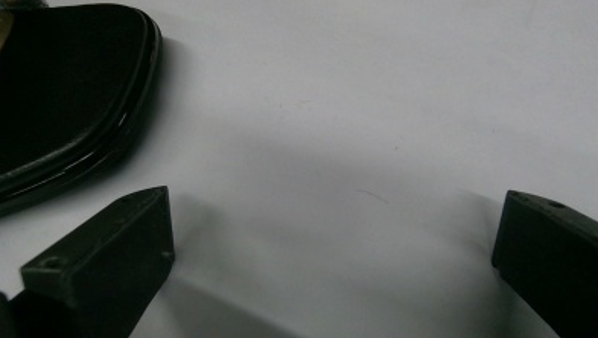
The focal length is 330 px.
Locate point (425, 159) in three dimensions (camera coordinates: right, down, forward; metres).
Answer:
(0.043, -0.003, 0.112)

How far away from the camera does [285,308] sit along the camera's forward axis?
0.093m

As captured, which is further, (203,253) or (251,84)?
(251,84)

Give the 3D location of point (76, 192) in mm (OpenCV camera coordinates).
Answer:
(-75, 8, 112)

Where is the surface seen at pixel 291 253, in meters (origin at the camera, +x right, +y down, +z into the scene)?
(-0.002, 0.025, 0.099)

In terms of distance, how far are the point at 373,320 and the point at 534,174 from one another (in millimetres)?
73

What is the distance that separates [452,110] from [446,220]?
0.042 meters

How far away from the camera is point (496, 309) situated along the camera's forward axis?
9.2 centimetres

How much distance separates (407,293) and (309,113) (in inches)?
2.65

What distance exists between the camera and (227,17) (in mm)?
142

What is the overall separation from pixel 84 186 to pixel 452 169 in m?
0.125

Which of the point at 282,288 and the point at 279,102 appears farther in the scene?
the point at 279,102

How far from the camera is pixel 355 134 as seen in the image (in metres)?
0.116

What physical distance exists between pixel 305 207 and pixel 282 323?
3.5 cm

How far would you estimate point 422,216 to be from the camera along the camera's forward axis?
0.103m

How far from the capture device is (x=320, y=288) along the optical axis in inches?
3.73

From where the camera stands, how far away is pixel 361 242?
100mm

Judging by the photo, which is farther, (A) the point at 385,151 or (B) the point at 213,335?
(A) the point at 385,151

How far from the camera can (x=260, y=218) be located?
0.345ft

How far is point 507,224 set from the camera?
0.078 meters
